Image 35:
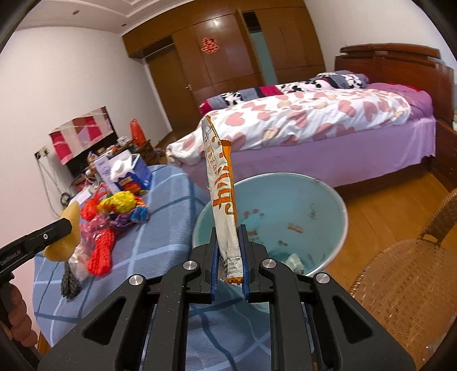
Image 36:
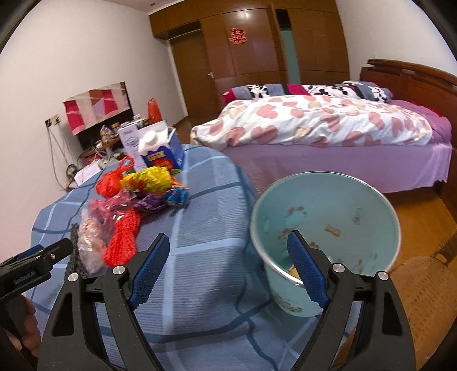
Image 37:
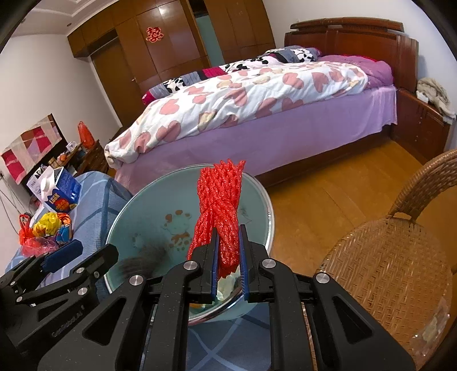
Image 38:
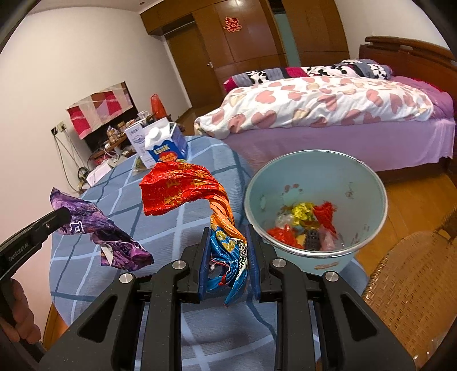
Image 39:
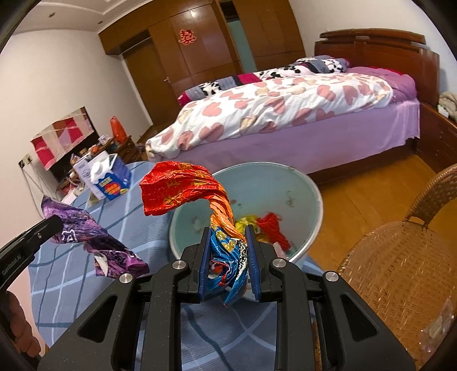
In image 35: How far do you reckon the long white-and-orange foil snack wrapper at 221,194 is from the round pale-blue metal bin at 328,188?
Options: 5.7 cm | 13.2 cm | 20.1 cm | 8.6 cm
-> 20.1 cm
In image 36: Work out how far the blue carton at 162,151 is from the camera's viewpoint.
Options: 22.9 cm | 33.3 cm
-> 33.3 cm
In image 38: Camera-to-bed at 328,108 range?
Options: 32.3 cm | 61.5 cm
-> 61.5 cm
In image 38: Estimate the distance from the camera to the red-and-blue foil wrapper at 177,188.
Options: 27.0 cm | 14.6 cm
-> 14.6 cm
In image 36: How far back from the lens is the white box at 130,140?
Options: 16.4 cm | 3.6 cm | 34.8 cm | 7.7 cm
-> 34.8 cm
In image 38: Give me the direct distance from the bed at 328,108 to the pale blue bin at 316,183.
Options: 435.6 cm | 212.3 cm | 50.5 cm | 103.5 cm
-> 50.5 cm
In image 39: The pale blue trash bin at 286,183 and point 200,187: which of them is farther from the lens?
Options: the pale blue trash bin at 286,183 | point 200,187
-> the pale blue trash bin at 286,183
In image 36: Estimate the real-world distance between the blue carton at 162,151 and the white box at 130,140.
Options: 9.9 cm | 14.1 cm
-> 9.9 cm
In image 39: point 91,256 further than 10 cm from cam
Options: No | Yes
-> Yes
